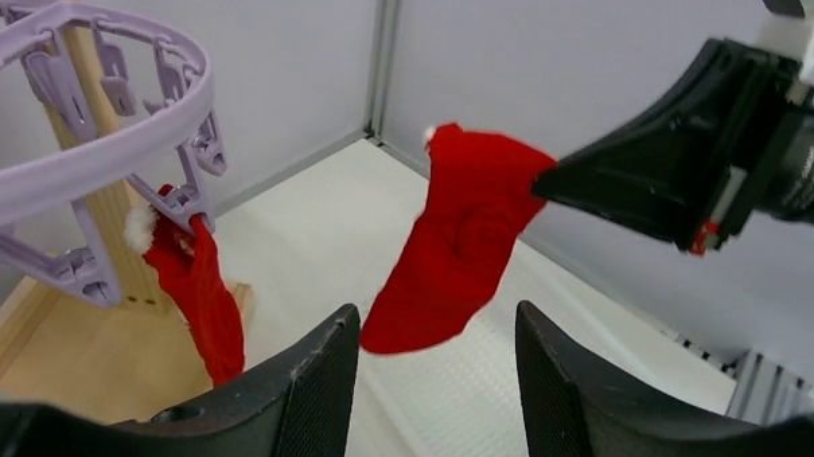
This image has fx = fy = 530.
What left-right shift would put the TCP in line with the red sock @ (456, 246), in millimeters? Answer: right: 13 mm
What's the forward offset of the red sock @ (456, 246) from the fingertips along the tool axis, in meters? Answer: ~0.116 m
